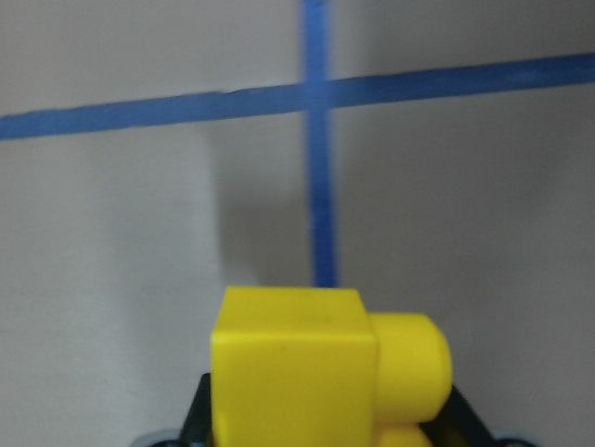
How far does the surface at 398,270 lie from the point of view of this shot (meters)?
0.209 m
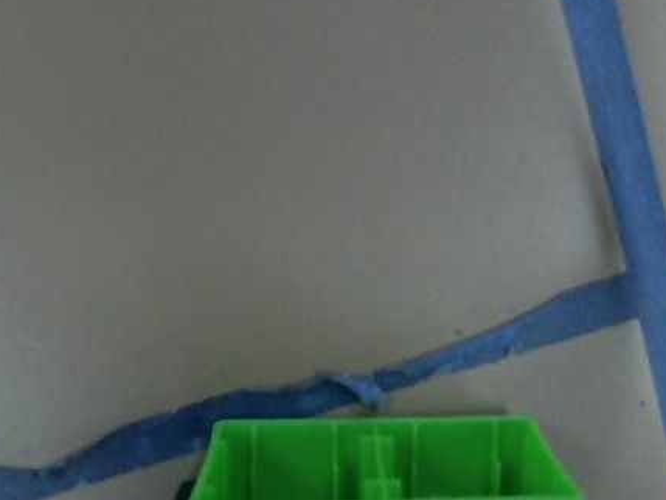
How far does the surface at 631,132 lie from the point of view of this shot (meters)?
0.140 m
